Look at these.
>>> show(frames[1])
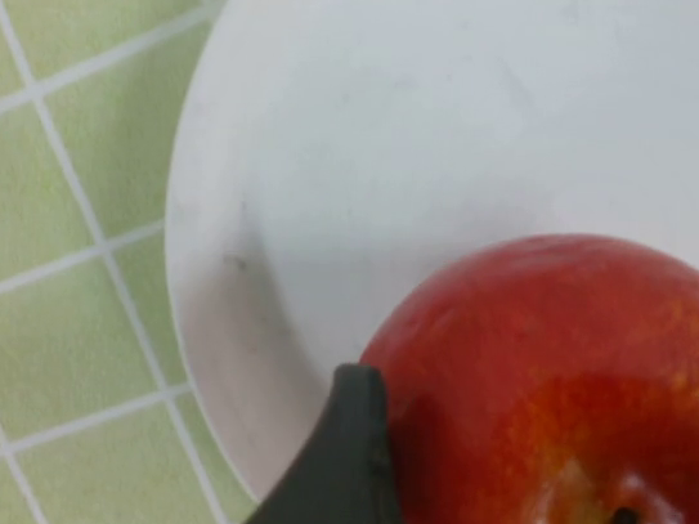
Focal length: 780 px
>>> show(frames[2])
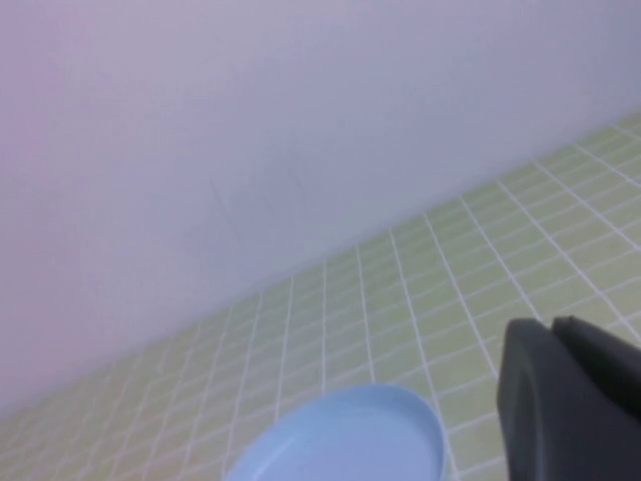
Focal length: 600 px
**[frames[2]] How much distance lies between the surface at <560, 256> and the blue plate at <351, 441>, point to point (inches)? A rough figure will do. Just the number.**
10

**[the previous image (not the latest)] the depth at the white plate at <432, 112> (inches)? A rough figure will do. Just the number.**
7

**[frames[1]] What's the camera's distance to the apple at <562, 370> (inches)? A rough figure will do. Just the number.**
4

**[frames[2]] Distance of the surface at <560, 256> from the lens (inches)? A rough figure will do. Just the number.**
21

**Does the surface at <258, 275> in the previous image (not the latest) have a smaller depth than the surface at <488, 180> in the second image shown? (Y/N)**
Y

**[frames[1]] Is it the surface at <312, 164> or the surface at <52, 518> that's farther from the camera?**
surface at <52, 518>

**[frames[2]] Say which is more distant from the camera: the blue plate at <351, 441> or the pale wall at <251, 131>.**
pale wall

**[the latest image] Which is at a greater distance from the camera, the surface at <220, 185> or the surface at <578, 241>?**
surface at <220, 185>

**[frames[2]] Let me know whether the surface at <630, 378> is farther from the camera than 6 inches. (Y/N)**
N

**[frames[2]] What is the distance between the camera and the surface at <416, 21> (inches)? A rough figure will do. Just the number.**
25

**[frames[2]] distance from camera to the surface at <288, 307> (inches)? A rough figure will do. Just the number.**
27

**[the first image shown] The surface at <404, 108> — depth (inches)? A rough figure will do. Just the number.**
7

